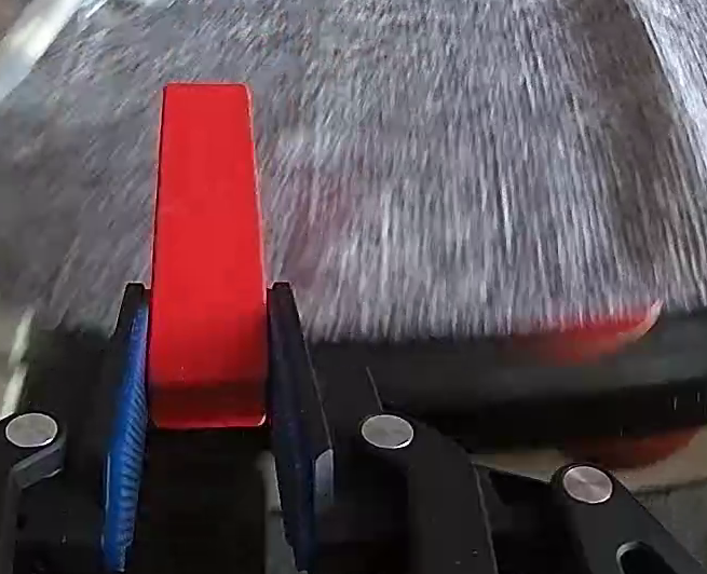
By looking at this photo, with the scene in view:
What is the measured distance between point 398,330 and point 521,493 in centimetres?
7.8

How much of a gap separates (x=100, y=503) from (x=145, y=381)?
0.034m

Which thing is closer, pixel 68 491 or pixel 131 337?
pixel 68 491

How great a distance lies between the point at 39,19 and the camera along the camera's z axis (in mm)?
182

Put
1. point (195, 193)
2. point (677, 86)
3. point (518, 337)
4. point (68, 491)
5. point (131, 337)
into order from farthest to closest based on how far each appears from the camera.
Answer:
point (677, 86) → point (518, 337) → point (195, 193) → point (131, 337) → point (68, 491)

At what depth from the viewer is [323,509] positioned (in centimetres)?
7.8

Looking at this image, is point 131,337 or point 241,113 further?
point 241,113

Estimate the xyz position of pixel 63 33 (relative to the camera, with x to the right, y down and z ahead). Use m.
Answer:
(-0.101, -0.088, 0.205)

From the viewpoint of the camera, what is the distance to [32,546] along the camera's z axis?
0.215 feet

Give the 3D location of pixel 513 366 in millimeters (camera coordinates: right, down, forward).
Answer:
(39, 20, 156)

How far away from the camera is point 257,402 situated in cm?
11.3

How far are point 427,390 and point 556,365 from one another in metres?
0.032

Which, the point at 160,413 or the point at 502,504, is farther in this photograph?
the point at 160,413

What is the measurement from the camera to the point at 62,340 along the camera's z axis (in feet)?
0.513

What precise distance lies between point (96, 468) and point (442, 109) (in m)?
0.147

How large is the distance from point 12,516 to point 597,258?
5.76 inches

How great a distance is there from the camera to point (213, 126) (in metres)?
0.133

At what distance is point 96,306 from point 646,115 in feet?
0.543

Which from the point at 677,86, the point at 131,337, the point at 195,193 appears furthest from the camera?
the point at 677,86

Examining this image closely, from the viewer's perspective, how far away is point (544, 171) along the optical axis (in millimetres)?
179

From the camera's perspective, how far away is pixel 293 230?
17.0cm

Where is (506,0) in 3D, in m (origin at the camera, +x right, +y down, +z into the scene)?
(0.057, -0.095, 0.212)

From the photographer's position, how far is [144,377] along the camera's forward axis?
0.104m
